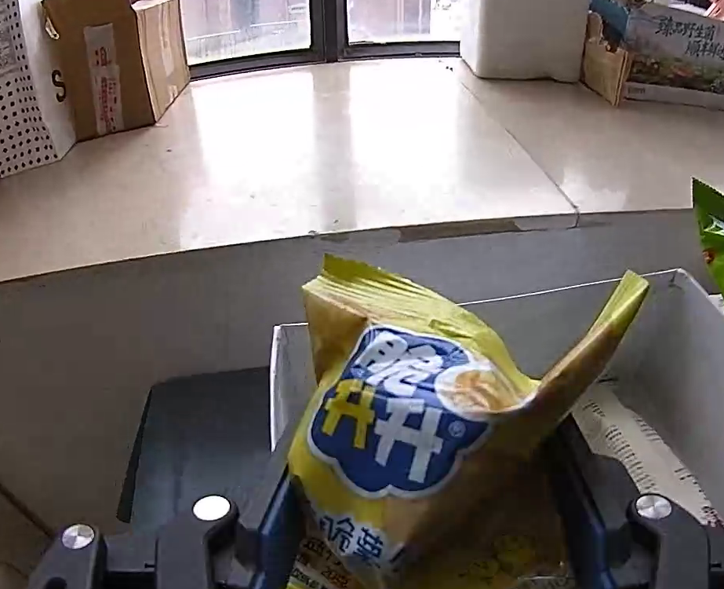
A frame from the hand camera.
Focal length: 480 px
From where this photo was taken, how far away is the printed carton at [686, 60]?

0.530 m

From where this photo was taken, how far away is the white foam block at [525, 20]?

0.568 m

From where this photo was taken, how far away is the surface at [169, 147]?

0.501 m

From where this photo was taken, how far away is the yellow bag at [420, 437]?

0.079 m

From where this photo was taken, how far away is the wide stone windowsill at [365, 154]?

0.438 m

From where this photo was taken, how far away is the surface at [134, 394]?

0.418 m

